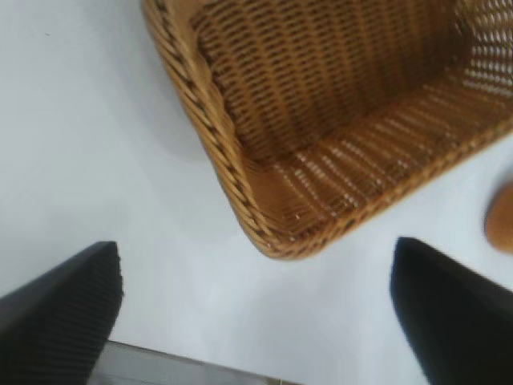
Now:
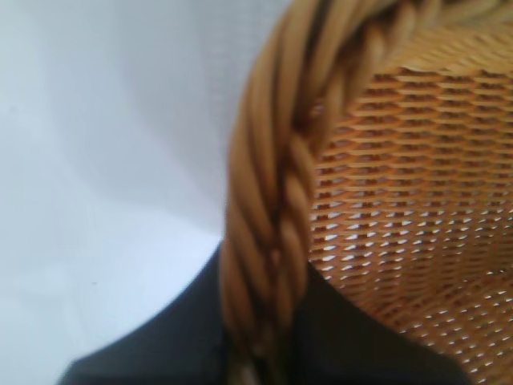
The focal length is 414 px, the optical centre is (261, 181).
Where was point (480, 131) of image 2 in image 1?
out of view
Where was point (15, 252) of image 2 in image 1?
[104, 134]
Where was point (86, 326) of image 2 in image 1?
[159, 190]
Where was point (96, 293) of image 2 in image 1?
[162, 162]
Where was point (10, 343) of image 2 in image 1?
[111, 207]
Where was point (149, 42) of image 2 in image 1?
out of view
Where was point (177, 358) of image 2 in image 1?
on the gripper
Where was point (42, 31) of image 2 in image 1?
out of view
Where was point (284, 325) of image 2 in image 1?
on the gripper
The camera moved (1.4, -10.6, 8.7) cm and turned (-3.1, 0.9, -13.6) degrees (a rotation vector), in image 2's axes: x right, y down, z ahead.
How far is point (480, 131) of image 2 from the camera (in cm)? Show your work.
Same point in image 1: out of view, so can't triangulate
Depth ≈ 17.9 cm
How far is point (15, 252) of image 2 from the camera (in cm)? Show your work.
Same point in image 1: (104, 134)
Lens distortion: small
Corrected for the turn = (104, 134) rotated by (3.1, -0.9, 13.6) degrees = (113, 74)
Shift in y = 74 - 252 = -178 px
Pixels from centre = 74 - 181 = -107 px
Depth = (focal length · move down - pixels from centre · move ahead) / shift = (414 · (-10.6) - (-107) · 8.7) / (-178) = (-4388.4 - (-930.9)) / (-178) = -3457.5 / (-178) = 19.4 cm
